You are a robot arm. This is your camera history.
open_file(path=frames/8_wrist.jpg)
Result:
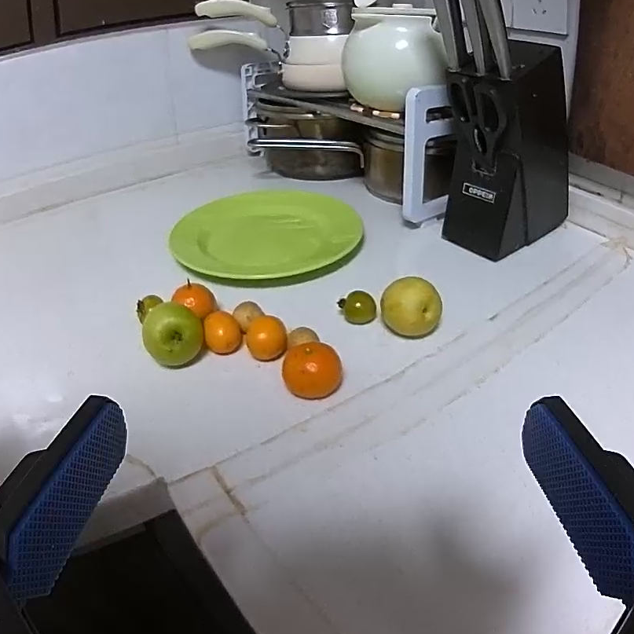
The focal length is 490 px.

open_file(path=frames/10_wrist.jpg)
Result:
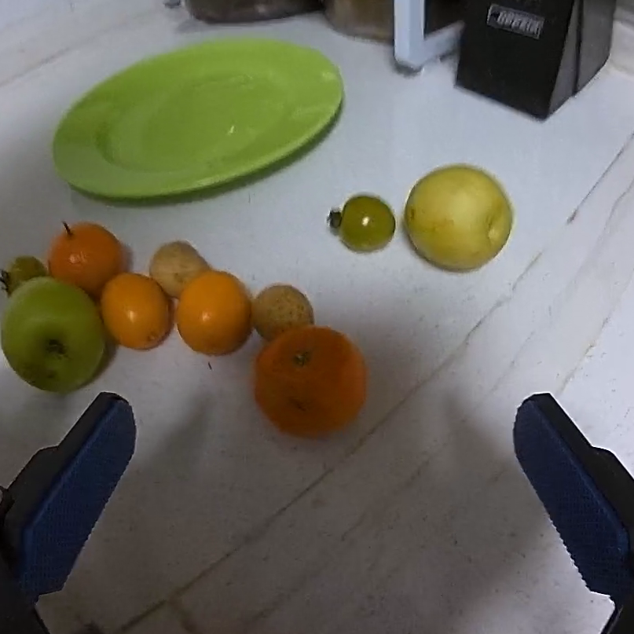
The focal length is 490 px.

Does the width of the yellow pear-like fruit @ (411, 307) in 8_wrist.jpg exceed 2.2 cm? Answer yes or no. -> yes
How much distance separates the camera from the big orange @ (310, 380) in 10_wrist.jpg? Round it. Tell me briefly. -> The camera sees the big orange @ (310, 380) in 10_wrist.jpg at a depth of 16 cm.
